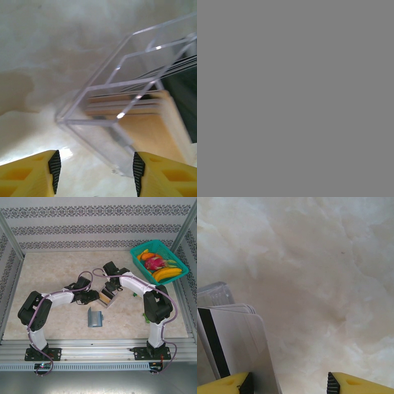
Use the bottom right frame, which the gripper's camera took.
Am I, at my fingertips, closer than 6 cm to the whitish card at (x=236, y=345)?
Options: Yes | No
Yes
